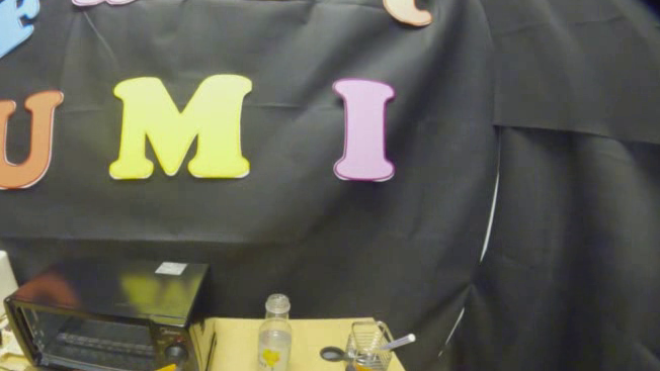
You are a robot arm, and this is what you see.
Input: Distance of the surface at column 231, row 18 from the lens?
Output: 76.4 cm.
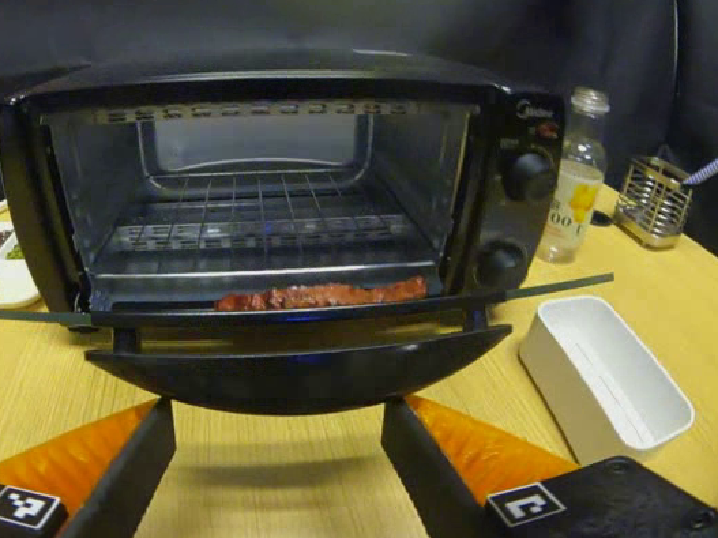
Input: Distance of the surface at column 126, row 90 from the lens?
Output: 16.3 cm.
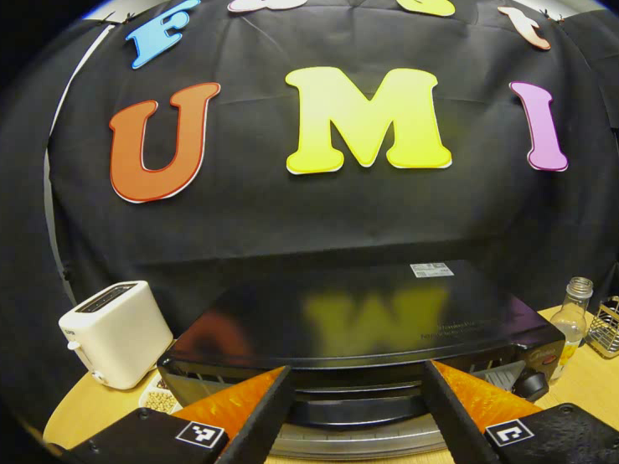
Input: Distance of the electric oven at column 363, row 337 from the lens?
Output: 16.4 cm.
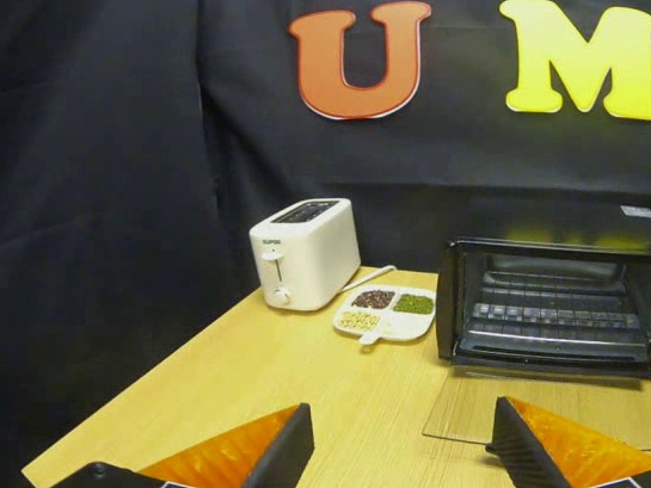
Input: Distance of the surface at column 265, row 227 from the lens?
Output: 58.5 cm.
